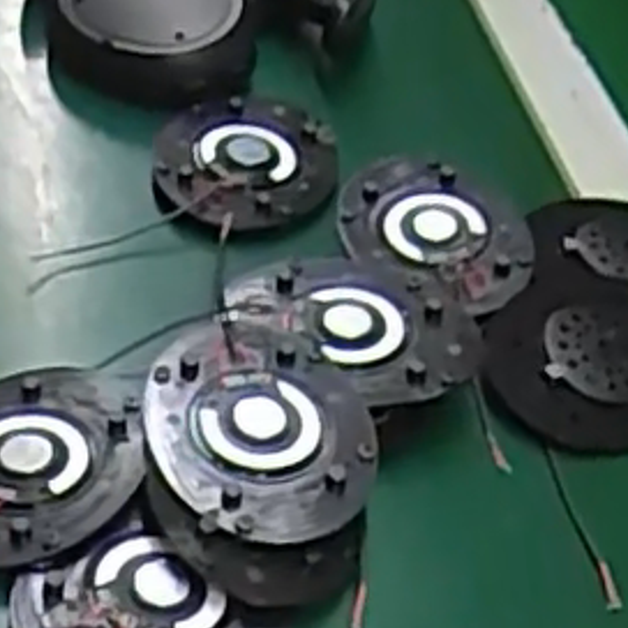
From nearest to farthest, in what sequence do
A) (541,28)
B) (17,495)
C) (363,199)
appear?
(17,495)
(363,199)
(541,28)

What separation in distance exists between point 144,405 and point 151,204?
4.09 inches

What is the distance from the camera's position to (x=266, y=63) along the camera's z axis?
1.988 ft

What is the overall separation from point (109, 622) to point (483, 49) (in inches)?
11.89

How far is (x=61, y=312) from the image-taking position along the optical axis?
46.5cm

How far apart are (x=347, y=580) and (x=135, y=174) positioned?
0.631ft

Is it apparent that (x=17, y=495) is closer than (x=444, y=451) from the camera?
Yes

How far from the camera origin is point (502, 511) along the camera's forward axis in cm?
43.9

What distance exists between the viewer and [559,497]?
17.78 inches

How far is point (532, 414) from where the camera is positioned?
1.531 feet

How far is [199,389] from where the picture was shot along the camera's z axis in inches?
16.82

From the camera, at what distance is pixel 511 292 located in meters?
0.498

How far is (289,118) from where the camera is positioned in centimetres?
55.1

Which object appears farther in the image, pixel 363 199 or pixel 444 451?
pixel 363 199

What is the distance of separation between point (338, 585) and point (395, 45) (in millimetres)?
273

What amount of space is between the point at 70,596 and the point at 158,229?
0.162 meters

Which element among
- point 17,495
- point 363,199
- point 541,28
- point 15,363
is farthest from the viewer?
point 541,28

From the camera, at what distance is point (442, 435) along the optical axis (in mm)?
446

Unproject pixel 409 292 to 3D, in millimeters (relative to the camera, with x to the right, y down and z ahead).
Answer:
(32, -7, 477)

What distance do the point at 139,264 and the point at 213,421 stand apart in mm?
92

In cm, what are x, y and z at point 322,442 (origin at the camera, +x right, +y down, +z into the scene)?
(0.2, 3.8, 41.7)

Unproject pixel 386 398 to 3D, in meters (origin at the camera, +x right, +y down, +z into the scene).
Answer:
(0.023, 0.027, 0.441)
